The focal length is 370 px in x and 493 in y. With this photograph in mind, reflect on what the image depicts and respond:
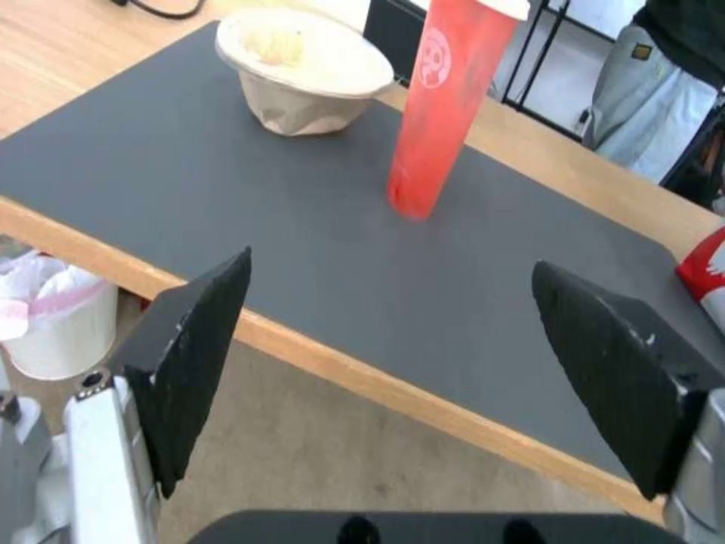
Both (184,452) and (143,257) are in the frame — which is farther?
(143,257)

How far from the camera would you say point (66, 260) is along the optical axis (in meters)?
0.262

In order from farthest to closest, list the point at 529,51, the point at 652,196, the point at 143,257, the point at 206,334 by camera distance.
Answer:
the point at 529,51 → the point at 652,196 → the point at 143,257 → the point at 206,334

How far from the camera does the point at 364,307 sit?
302mm

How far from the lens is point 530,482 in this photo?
3.991ft

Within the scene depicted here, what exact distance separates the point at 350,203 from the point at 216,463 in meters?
0.799

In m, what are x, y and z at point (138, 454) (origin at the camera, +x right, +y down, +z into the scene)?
(-0.047, 0.028, 0.076)

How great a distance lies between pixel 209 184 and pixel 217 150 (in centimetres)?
4.6

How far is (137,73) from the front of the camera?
1.272 ft

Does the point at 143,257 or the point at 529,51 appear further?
the point at 529,51

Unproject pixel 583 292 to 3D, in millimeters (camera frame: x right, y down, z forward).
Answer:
(62, 4, 102)

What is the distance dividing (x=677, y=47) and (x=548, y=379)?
4.119ft

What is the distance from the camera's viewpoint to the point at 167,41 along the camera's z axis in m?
0.459

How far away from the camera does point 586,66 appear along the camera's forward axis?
8.927 ft

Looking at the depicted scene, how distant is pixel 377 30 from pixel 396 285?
1.433 feet

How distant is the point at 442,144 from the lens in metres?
0.354

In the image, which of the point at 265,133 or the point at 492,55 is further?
the point at 265,133

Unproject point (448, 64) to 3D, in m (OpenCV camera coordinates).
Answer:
(0.074, -0.136, 0.315)

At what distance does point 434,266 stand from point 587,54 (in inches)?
120.78

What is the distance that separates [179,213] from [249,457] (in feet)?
2.683

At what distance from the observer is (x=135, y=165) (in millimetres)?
307

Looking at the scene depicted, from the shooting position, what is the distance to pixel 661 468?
0.261 feet

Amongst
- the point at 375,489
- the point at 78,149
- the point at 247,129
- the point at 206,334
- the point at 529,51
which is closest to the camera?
the point at 206,334
